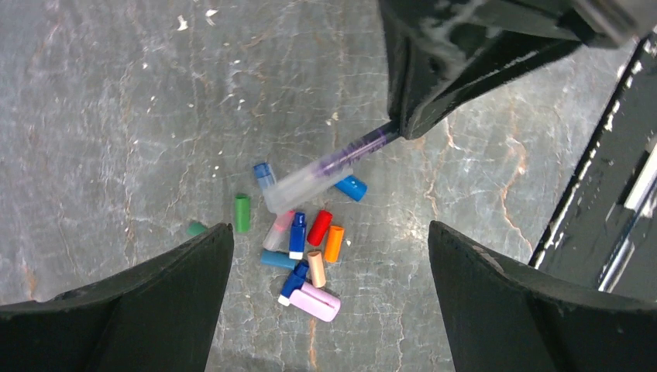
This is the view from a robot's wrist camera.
Figure out whether the green cap located at (242,201) lies left or right of the hand.
[A] right
[B] left
B
Ignoring left-right and up-down, how far ahead of the fingers along the tool axis is the green cap located at (242,201)?
[A] 25 millimeters
[B] 90 millimeters
[C] 169 millimeters
[D] 48 millimeters
B
